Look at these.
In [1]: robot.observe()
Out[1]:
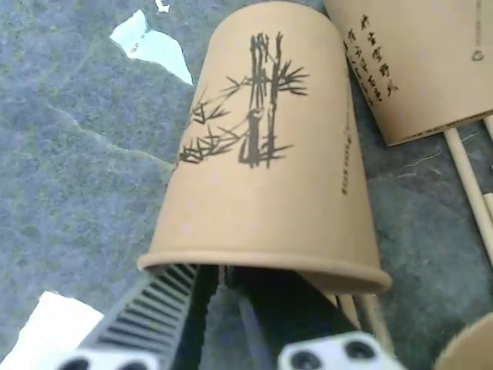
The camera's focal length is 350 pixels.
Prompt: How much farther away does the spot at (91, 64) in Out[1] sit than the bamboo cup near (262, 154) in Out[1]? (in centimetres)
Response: approx. 6.4cm

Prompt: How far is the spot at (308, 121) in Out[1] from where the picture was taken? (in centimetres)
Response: approx. 9.6cm

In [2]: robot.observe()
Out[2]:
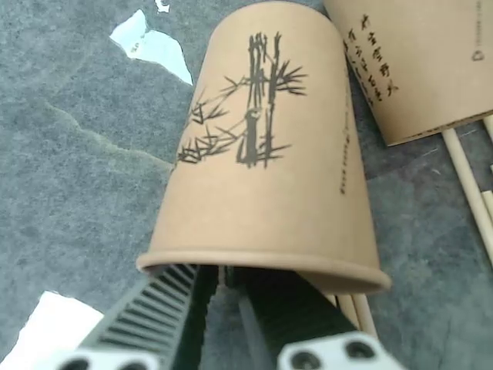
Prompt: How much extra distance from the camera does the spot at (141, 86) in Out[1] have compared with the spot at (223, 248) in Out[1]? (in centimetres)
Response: approx. 7.6cm

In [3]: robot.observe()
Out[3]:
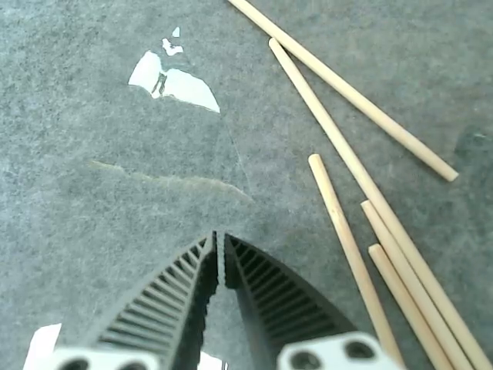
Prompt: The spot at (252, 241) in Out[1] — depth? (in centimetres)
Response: approx. 7.8cm

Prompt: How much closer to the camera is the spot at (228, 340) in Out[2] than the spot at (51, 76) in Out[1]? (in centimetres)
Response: 2.1cm

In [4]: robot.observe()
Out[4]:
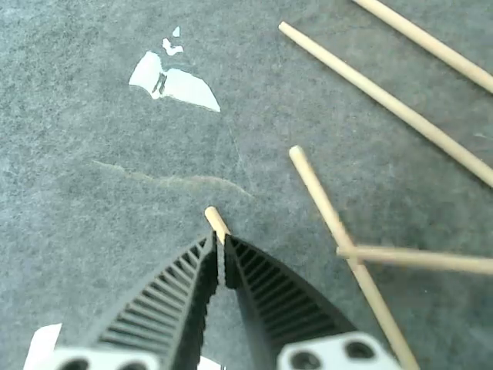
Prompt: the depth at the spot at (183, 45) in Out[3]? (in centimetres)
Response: approx. 17.7cm

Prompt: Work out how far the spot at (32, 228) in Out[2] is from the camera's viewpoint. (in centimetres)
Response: approx. 14.1cm

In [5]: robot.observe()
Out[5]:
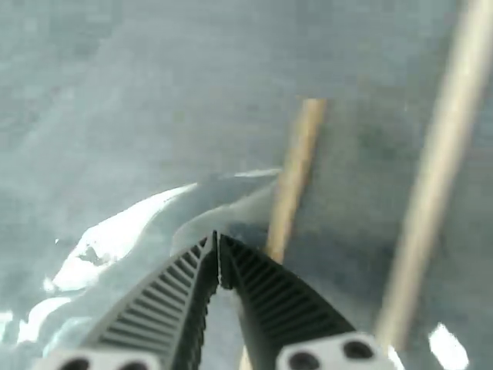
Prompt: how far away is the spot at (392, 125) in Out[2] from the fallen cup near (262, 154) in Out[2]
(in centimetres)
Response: approx. 7.1cm

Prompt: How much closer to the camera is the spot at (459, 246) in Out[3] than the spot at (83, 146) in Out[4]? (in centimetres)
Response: 2.7cm

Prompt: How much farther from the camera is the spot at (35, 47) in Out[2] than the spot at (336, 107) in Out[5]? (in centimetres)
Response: 4.4cm

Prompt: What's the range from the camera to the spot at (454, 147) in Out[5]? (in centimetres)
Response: approx. 10.6cm

